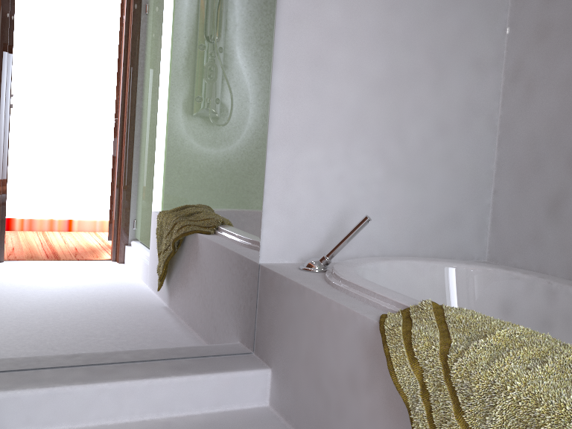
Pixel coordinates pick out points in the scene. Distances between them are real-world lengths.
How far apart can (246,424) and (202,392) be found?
18cm

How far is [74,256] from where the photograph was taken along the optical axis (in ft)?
6.89

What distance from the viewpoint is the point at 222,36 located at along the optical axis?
2.20m

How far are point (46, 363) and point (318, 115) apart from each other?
1.23 m

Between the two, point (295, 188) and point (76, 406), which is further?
point (295, 188)

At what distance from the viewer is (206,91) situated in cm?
220

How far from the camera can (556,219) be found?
245cm

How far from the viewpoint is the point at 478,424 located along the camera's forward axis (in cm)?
123

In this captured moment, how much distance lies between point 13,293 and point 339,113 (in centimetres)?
125

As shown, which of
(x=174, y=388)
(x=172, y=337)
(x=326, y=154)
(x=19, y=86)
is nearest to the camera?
(x=19, y=86)

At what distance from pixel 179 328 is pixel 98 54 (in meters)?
0.93

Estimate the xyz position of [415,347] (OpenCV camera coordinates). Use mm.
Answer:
(283, 290, 1435)

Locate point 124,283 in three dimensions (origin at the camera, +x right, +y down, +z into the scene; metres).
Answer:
(-0.52, 0.22, 2.17)

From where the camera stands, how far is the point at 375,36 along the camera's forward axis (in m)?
2.46

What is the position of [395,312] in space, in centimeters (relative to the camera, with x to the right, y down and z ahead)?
(28, 25, 170)

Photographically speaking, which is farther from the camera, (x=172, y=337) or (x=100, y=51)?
(x=172, y=337)

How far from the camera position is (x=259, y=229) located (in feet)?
7.67

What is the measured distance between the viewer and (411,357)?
1.44 m

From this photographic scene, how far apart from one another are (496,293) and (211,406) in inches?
42.9

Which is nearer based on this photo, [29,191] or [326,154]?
[29,191]

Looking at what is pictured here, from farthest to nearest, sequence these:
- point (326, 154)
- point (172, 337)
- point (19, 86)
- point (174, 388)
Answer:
point (326, 154), point (172, 337), point (174, 388), point (19, 86)

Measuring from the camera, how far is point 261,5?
2245 mm

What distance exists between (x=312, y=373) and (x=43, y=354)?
839 mm
